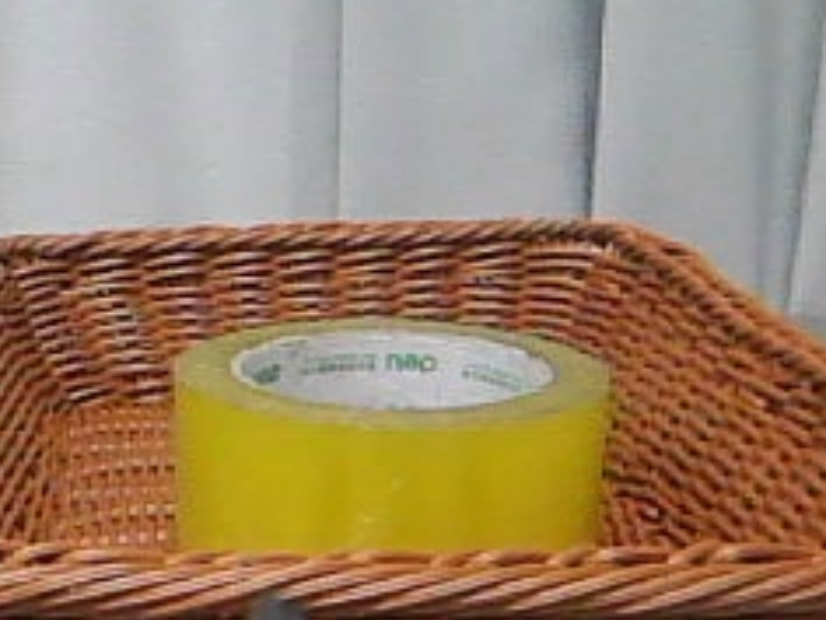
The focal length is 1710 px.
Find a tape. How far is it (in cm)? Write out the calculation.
Pixel: (344, 432)
Edge pixels: (176, 436), (603, 436)
Size in pixels = 603 - 176 = 427 px
True size ≈ 10.3 cm
Depth = focal length × true size / size in pixels = 1710 × 10.3 / 427 = 41.2 cm
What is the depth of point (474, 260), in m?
0.609
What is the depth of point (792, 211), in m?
0.785
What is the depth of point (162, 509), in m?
0.502
